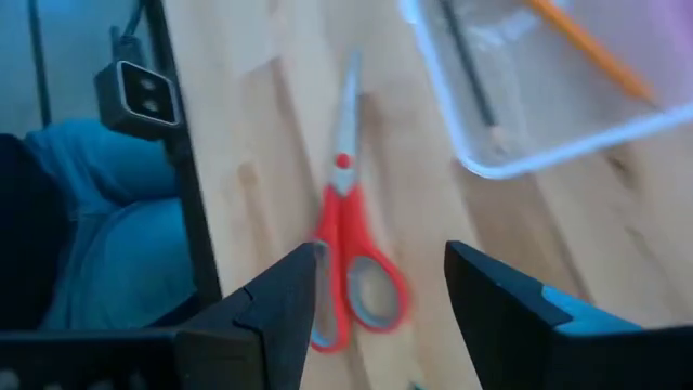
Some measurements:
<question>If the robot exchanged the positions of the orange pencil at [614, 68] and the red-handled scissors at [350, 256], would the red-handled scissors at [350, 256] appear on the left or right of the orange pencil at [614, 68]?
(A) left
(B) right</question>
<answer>(B) right</answer>
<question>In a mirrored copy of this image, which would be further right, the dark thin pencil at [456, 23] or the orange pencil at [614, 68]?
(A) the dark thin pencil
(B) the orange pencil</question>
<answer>(A) the dark thin pencil</answer>
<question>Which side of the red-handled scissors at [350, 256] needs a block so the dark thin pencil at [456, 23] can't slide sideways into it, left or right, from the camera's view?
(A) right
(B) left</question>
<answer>(A) right</answer>
